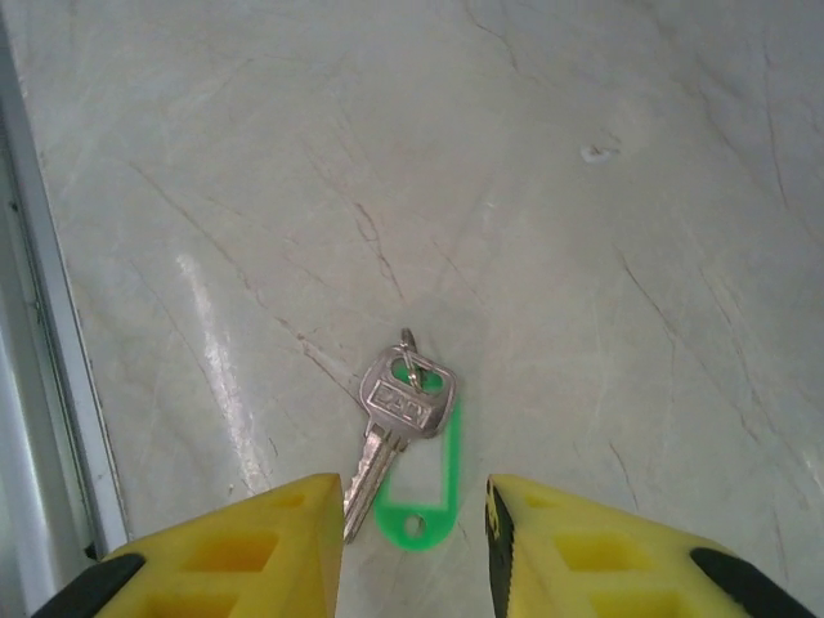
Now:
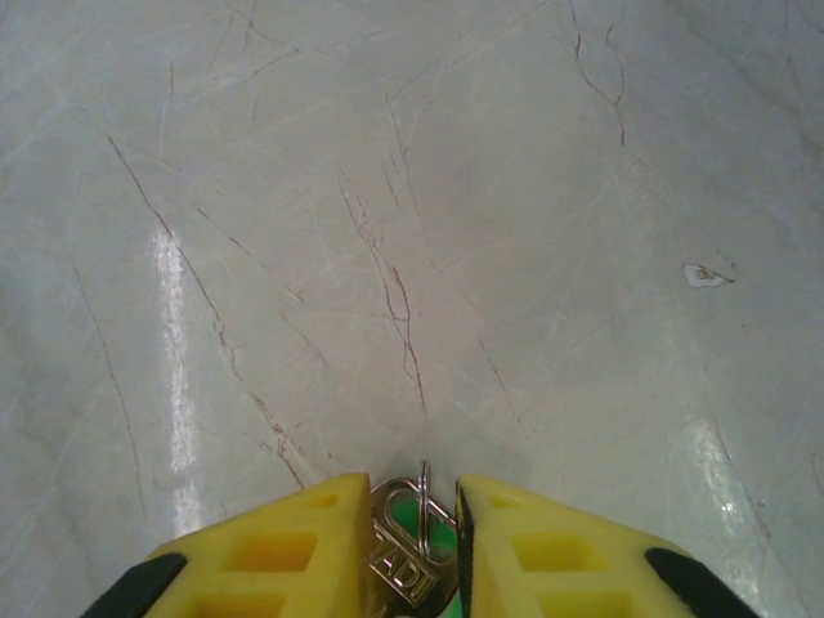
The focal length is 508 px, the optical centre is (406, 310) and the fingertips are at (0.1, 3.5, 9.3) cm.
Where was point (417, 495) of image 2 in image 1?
[407, 357]
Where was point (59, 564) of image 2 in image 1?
[175, 458]
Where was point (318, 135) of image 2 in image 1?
[281, 120]
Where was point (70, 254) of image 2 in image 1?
[124, 251]
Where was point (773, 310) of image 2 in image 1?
[654, 166]
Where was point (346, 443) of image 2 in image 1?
[351, 335]
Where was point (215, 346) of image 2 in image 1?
[243, 291]
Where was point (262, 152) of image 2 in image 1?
[242, 143]
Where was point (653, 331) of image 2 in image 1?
[564, 203]
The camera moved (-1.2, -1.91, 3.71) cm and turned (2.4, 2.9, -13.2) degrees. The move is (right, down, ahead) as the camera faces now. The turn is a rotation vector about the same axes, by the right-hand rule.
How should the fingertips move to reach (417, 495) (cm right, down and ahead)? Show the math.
In image 1: (407, 357)
Lens distortion: small
With the camera's turn undone = (407, 357) rotated by (-2.4, -2.9, 13.2) degrees = (368, 374)
Parallax in y = 374 - 495 = -121 px
Pixels from centre = 374 - 310 = 64 px
Depth = (focal length * move down - pixels from centre * move ahead) / parallax = (508 * (-1.91) - 64 * 3.71) / (-121) = (-970.28 - 237.44) / (-121) = -1207.72 / (-121) = 10.0 cm
Right of the camera = (x - centre x) * depth / focal length = (417 - 406) * 10.0 / 508 = 0.2 cm
Down from the camera = (y - centre y) * depth / focal length = (495 - 310) * 10.0 / 508 = 3.6 cm
Offset = (right, down, depth) - fingertips = (0.2, 3.6, 10.0) - (0.1, 3.5, 9.3) = (0.1, 0.1, 0.7) cm
Between the fingers? maybe
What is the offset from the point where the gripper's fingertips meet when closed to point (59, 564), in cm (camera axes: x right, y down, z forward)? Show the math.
In image 1: (175, 458)
Lens distortion: small
With the camera's turn undone = (175, 458) rotated by (-2.4, -2.9, 13.2) degrees = (109, 423)
Parallax in y = 423 - 564 = -141 px
Pixels from centre = 423 - 310 = 113 px
Depth = (focal length * move down - pixels from centre * move ahead) / parallax = (508 * (-1.91) - 113 * 3.71) / (-141) = (-970.28 - 419.23) / (-141) = -1389.51 / (-141) = 9.9 cm
Right of the camera = (x - centre x) * depth / focal length = (59 - 406) * 9.9 / 508 = -6.8 cm
Down from the camera = (y - centre y) * depth / focal length = (564 - 310) * 9.9 / 508 = 5.0 cm
Offset = (right, down, depth) - fingertips = (-6.8, 5.0, 9.9) - (0.1, 3.5, 9.3) = (-6.9, 1.5, 0.6) cm
Between the fingers? no
